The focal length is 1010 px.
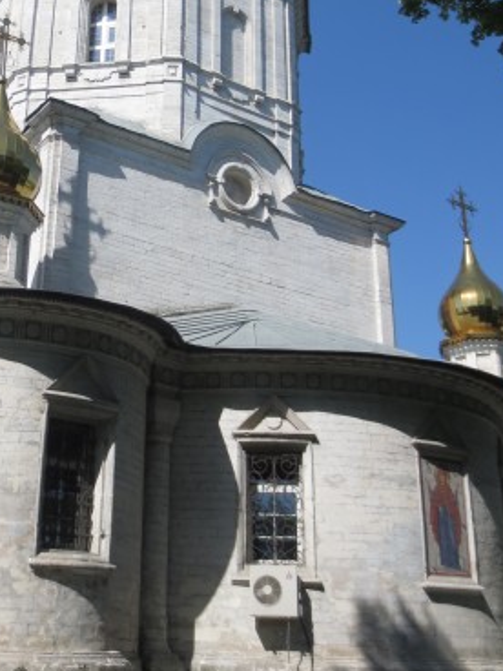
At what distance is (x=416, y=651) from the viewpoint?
48.4 feet

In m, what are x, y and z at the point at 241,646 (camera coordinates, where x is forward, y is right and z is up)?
(14.51, -0.17, -4.26)

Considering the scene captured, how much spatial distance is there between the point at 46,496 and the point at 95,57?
11496 mm

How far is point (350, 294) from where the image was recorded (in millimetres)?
22209

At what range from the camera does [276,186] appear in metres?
21.4

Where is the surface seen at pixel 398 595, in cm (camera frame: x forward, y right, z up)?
(1491, 203, -362)

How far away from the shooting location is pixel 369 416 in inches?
611

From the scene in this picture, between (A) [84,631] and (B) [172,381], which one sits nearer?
(A) [84,631]

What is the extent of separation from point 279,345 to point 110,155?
560cm

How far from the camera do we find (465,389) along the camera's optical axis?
656 inches

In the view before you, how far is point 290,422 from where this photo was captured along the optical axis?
50.2ft

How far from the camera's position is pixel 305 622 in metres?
14.5

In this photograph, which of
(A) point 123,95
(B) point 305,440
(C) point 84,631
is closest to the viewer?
(C) point 84,631

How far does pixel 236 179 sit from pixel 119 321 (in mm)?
7686

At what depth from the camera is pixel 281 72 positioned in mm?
22852

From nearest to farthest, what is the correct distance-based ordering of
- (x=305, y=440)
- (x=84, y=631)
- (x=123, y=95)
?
(x=84, y=631) < (x=305, y=440) < (x=123, y=95)

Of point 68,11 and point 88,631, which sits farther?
point 68,11

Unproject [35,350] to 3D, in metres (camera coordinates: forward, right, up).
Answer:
(13.40, -2.90, -0.21)

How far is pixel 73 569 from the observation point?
12815 millimetres

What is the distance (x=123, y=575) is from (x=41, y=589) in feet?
4.37

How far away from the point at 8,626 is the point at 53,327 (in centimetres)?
380

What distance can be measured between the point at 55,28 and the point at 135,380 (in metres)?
10.1

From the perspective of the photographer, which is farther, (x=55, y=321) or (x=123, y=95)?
(x=123, y=95)
